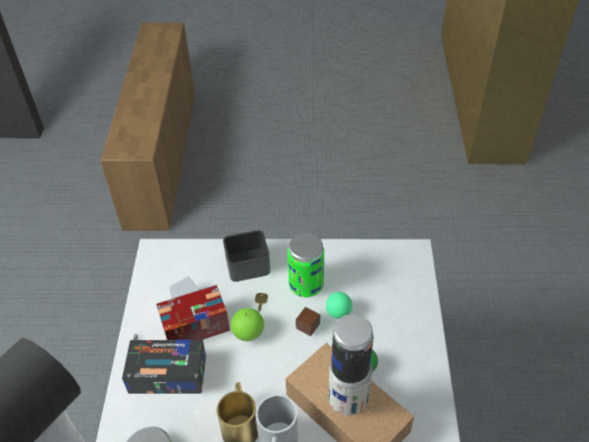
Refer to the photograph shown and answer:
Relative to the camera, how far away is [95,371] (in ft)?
6.964

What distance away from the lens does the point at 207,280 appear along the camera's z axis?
153.6 cm

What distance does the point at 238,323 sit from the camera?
1391 millimetres

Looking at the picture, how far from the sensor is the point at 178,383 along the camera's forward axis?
4.338ft

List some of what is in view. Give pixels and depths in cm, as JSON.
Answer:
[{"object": "box", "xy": [164, 366], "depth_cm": 132.4}, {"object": "mug", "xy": [277, 419], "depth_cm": 129.4}, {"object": "jar", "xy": [305, 264], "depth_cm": 141.0}]

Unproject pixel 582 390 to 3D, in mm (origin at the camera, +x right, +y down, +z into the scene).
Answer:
(870, 512, 2035)

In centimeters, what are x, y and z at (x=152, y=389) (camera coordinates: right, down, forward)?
(-27.1, 32.4, 134.1)

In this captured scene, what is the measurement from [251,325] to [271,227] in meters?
1.125

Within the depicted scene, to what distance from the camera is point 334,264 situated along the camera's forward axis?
5.112 feet

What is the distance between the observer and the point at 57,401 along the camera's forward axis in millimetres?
657

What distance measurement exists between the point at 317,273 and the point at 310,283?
0.029 meters

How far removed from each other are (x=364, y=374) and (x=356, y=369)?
0.034m

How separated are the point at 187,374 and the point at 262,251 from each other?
0.371 meters

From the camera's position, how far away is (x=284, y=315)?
1469 millimetres

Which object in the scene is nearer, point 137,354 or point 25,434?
point 25,434

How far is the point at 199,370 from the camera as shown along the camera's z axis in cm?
132.7
